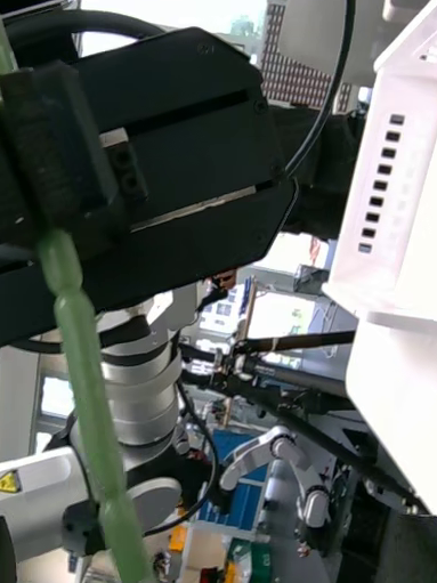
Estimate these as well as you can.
The estimated depth of the surface at 429,110 from the camera is 71 centimeters.
Checking the surface at 69,233 against the surface at 417,205, the farther from the camera turns out to be the surface at 417,205.
The camera's distance to the surface at 314,163 is greater than its distance to the surface at 405,443 by 77 centimeters.
From where the picture was taken, the surface at 135,383 is about 35 centimeters away.
From the viewpoint of this photo, the surface at 124,129 is 12 centimeters away.
distance from the surface at 135,383 to the surface at 69,233 is roughly 30 centimeters
